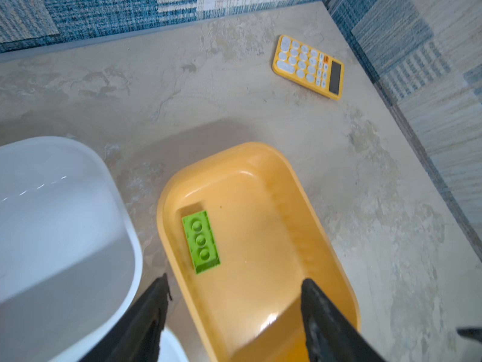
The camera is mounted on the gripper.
Question: How wide is the small lime green lego from the gripper's point of view? (Unit: millimetres) Roughly is fine. Just the number.
Answer: 31

Question: How far does the small lime green lego lie from the point of view of this shot? (Unit: millimetres) Roughly is fine. Just the number.
Answer: 247

Question: How far is the yellow-orange container @ (273, 245) located from the small lime green lego @ (197, 224)? (Unit: millimetres) Roughly is fine. Just the number.
Answer: 110

